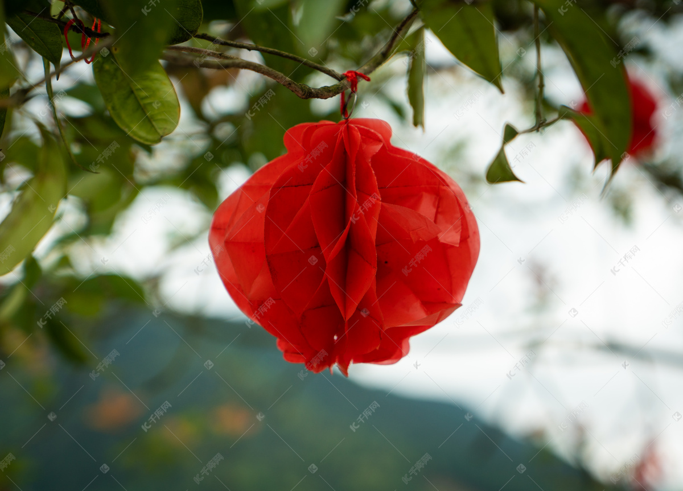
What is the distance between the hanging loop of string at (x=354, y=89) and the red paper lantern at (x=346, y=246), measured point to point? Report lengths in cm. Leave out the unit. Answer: 7.8
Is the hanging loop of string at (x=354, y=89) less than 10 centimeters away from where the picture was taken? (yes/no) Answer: no
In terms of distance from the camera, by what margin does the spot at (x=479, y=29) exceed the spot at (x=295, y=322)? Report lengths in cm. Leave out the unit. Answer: 4.4
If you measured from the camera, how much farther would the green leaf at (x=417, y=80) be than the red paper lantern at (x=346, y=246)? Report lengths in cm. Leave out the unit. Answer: 7.1
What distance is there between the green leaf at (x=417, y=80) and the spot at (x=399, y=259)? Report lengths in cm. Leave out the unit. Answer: 13.4
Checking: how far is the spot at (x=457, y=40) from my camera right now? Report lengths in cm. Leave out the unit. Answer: 32.2
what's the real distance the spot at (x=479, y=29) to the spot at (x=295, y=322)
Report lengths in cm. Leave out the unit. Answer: 19.9
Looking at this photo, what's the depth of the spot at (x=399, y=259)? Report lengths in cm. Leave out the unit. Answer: 27.9
